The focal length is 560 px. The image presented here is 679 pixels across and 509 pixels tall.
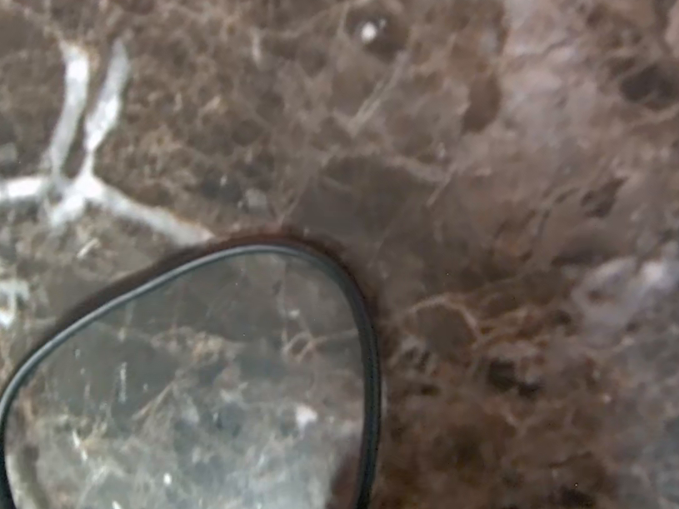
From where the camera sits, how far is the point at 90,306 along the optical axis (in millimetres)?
110

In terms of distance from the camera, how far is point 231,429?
105 millimetres

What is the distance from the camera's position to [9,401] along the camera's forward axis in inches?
4.63

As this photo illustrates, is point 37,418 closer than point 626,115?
No

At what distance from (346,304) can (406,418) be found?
21 millimetres

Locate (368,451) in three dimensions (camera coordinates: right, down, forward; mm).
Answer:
(5, 31, 97)

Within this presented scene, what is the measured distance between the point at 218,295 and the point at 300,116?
3.4 cm

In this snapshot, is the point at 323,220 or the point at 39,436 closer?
the point at 323,220

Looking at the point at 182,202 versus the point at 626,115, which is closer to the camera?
the point at 626,115

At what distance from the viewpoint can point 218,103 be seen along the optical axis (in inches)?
3.90

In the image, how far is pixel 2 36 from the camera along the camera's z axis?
0.360ft

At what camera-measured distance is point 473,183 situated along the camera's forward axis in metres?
0.089

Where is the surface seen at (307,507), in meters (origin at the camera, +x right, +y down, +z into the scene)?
(-0.006, 0.042, 0.102)

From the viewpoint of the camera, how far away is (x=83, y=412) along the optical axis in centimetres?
11.3

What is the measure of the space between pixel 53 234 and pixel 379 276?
66 mm

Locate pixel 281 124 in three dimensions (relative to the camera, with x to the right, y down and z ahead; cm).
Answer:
(-1.0, -2.1, 9.6)

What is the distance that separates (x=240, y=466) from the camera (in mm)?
105

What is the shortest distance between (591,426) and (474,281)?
1.08 inches

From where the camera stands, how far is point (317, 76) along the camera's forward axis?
0.094 metres

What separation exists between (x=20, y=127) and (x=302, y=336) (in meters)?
0.069

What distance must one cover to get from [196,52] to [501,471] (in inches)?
3.34
